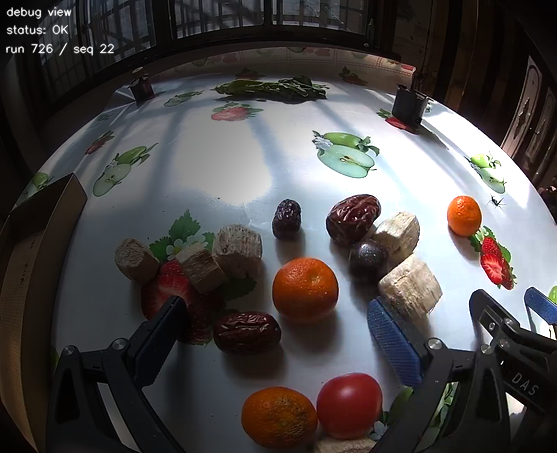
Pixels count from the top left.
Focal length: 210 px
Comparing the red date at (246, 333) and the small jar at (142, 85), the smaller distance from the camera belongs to the red date.
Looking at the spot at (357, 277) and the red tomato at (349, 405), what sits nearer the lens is the red tomato at (349, 405).
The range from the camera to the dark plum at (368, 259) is 10.9cm.
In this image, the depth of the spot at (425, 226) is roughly 14.4cm.
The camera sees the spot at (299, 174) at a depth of 17.7cm.
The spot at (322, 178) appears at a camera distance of 17.4cm.
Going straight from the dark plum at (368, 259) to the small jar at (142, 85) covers 62.6cm.
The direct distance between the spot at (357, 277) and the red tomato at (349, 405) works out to 6.9cm.
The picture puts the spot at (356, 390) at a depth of 6.9cm.
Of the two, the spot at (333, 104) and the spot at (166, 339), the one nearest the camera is the spot at (166, 339).
